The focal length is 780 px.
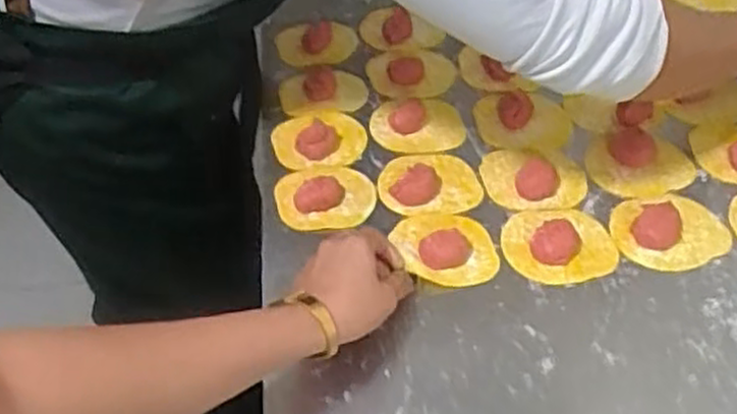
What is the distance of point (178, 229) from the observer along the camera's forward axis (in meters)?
0.807

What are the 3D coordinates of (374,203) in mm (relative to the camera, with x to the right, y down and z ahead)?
(4, -4, 689)

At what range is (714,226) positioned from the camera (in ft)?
2.105

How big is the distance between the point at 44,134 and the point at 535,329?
450 millimetres

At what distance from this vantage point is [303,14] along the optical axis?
2.941ft

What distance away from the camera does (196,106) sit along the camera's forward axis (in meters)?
0.717

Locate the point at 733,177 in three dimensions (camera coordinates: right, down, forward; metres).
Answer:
(0.307, -0.026, 0.674)

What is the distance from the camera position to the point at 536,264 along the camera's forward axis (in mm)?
631

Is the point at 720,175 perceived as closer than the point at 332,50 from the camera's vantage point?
Yes

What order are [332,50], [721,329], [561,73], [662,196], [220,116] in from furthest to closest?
1. [332,50]
2. [220,116]
3. [662,196]
4. [721,329]
5. [561,73]

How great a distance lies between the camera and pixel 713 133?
2.333 ft

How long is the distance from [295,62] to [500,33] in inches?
13.72

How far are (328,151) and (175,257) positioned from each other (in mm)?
242

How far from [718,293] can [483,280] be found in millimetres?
173

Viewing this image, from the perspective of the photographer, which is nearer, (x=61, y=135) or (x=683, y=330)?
(x=683, y=330)

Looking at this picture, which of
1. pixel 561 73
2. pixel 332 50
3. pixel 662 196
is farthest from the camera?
pixel 332 50

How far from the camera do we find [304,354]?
52.0cm

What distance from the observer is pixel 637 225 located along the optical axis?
0.637m

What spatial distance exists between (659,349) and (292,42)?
0.484m

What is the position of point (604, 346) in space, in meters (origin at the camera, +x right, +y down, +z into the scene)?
(0.169, 0.099, 0.583)

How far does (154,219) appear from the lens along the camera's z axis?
2.584 ft

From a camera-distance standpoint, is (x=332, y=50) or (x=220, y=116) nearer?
(x=220, y=116)

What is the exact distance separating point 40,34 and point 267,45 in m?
0.260
